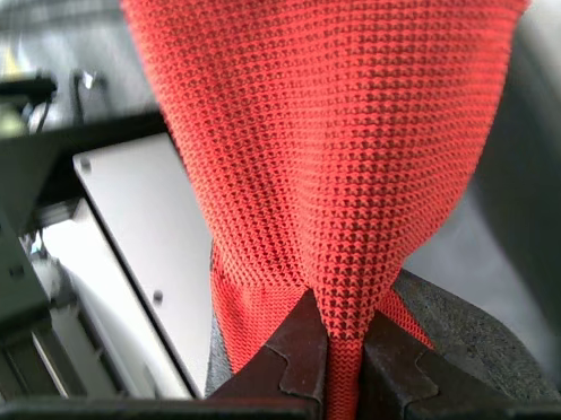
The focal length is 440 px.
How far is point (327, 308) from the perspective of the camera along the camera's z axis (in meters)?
0.089

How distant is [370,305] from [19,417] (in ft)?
0.210

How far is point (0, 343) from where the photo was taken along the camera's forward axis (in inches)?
12.43

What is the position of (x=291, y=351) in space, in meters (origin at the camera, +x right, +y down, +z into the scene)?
(0.002, 0.023, 0.071)

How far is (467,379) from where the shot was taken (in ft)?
0.200

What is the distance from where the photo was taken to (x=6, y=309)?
307mm

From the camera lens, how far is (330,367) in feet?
0.253

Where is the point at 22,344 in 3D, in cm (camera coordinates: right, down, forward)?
(-19.2, 10.1, 32.4)

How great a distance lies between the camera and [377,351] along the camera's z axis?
0.071 meters

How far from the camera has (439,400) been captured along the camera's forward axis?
55 millimetres

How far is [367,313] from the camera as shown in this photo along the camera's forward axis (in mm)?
86

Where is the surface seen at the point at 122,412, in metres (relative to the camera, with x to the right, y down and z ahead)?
(-0.012, 0.016, 0.034)

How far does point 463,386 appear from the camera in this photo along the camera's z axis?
0.193 ft
